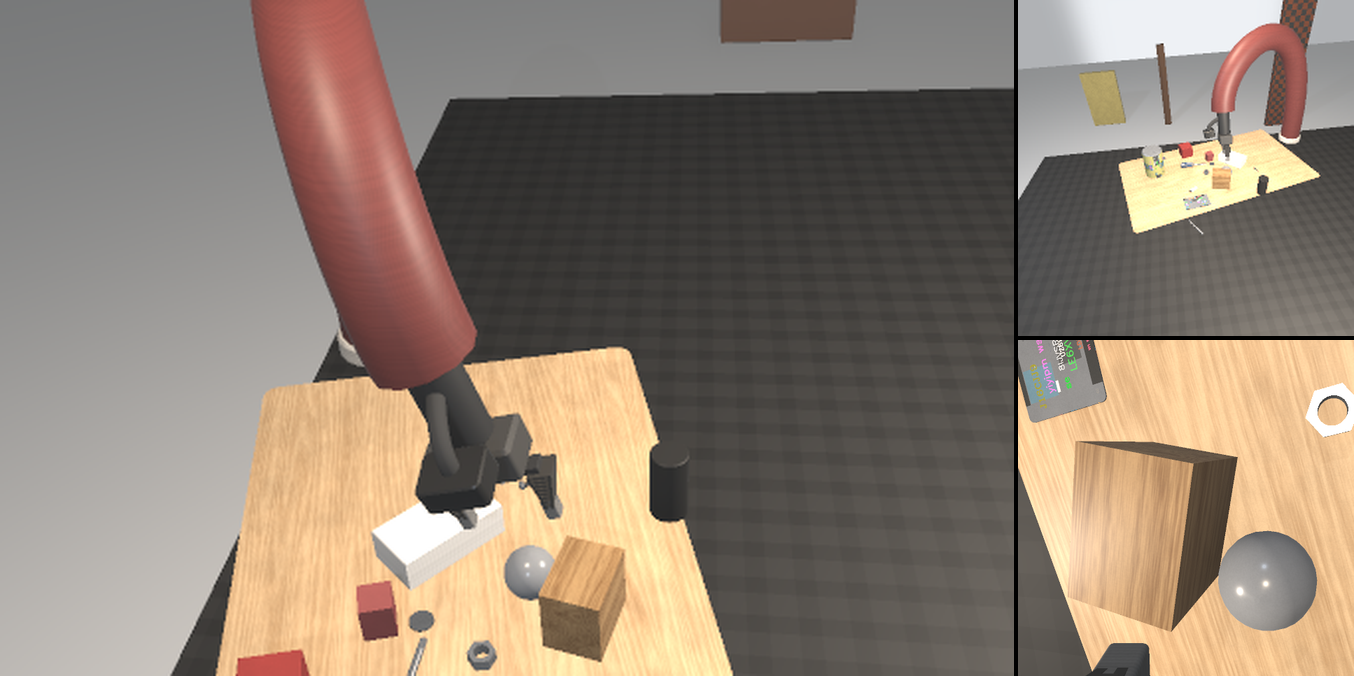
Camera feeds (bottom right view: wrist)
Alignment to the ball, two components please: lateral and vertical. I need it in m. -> right 0.006 metres / up 0.009 metres
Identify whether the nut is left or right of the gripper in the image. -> right
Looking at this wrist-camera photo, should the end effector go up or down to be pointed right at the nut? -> up
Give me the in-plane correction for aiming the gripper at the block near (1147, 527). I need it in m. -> left 0.038 metres / up 0.031 metres
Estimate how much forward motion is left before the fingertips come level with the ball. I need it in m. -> 0.040 metres
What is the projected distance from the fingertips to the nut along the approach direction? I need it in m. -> 0.059 metres
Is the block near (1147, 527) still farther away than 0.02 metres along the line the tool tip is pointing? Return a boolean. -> true
